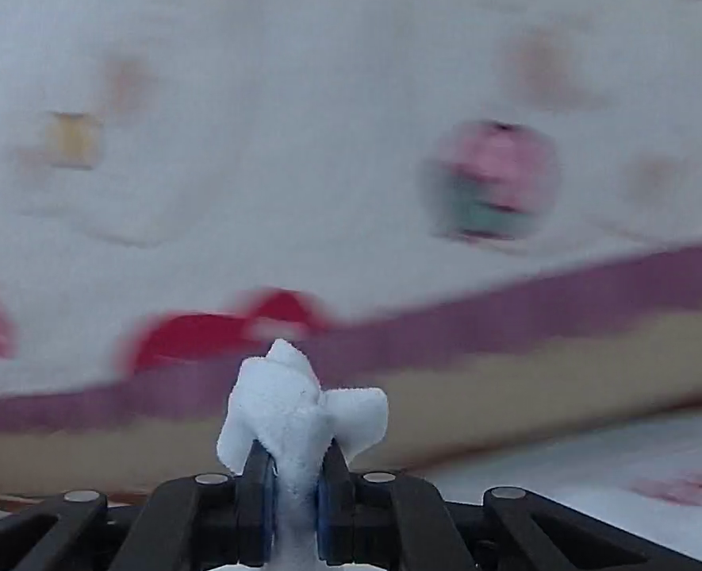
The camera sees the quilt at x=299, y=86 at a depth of 34 centimeters.
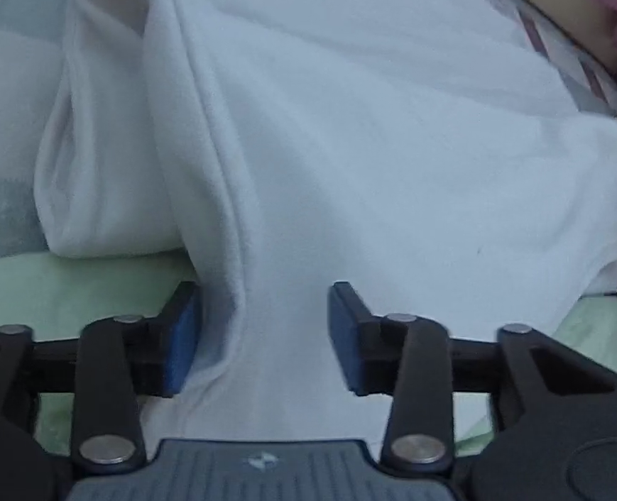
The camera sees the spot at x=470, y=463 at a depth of 7 centimeters.
